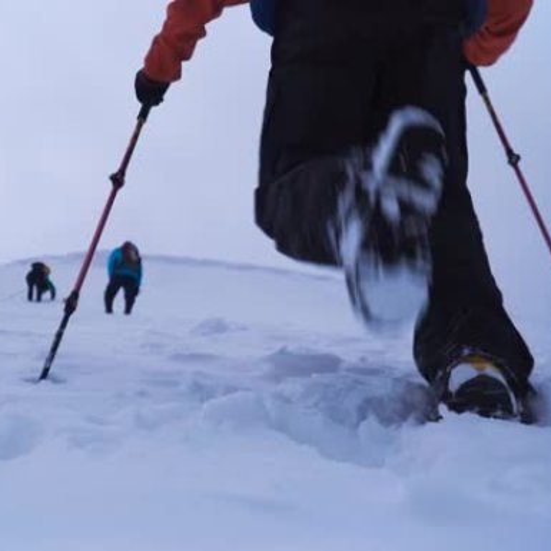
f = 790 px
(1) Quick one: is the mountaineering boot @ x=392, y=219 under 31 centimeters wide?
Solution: yes
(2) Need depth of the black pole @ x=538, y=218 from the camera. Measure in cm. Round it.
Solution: Roughly 219 centimeters.
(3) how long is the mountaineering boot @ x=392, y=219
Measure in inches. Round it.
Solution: around 12 inches
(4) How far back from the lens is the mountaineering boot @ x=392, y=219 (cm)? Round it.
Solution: Its depth is about 108 centimeters.
